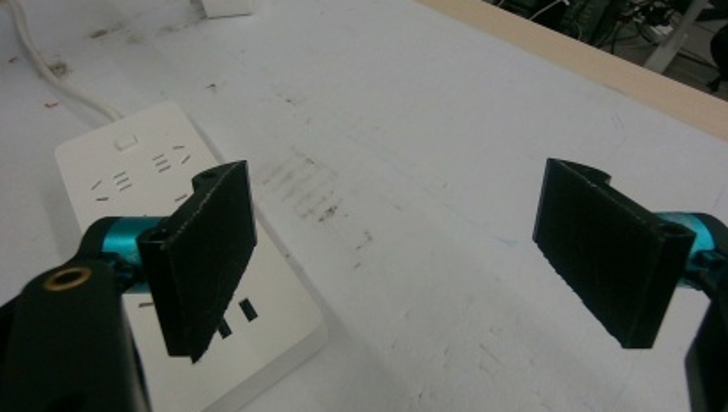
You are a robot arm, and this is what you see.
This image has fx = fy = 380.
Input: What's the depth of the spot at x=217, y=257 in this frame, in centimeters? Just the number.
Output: 8.9
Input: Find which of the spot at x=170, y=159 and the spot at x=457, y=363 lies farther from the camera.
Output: spot at x=170, y=159
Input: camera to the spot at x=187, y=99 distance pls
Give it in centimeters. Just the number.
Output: 33.4
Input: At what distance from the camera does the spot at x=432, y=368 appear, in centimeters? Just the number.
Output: 20.2
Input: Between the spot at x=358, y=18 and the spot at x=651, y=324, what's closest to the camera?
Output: spot at x=651, y=324
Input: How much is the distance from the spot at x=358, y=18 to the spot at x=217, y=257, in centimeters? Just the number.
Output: 38.6
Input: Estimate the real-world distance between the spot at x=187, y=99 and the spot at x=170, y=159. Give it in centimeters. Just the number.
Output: 10.7
